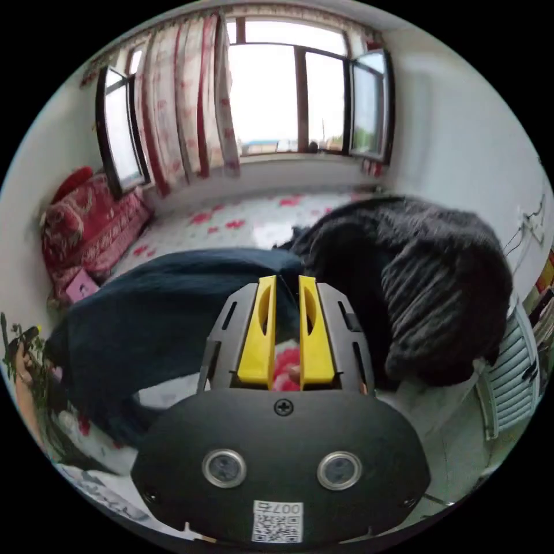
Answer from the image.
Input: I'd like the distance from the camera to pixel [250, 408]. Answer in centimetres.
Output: 4.3 centimetres
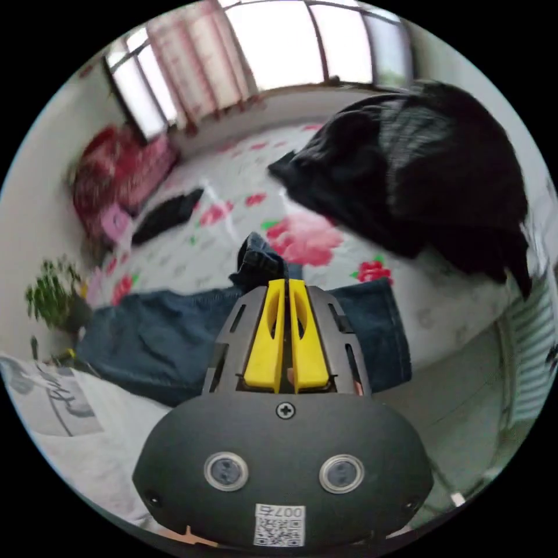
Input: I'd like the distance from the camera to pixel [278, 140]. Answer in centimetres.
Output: 102.2 centimetres
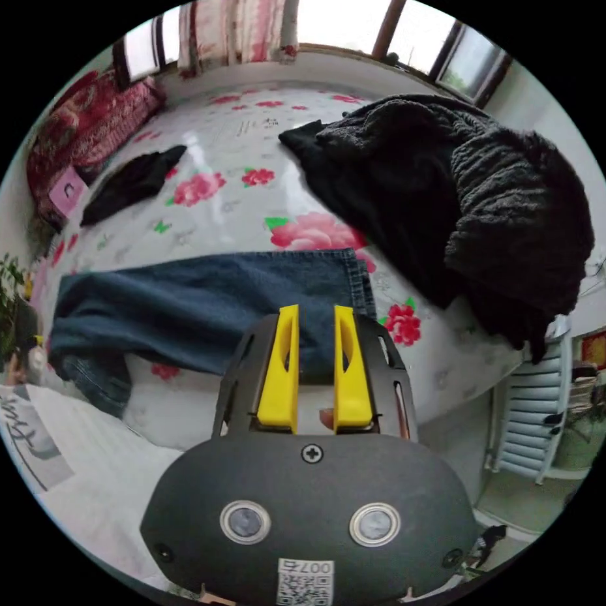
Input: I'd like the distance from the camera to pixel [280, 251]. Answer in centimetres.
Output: 36.7 centimetres
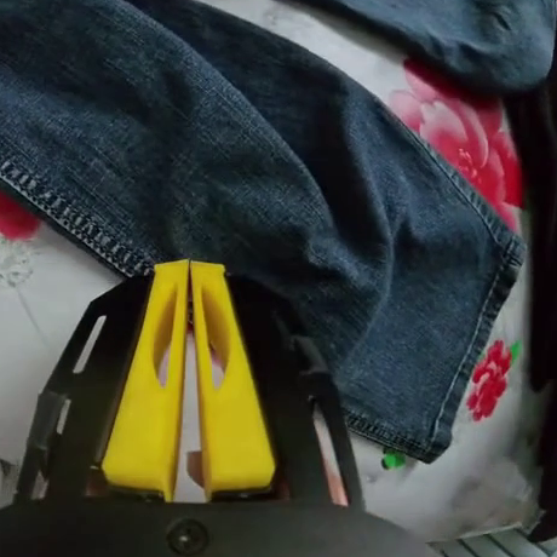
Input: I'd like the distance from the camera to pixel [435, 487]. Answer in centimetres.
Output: 35.6 centimetres
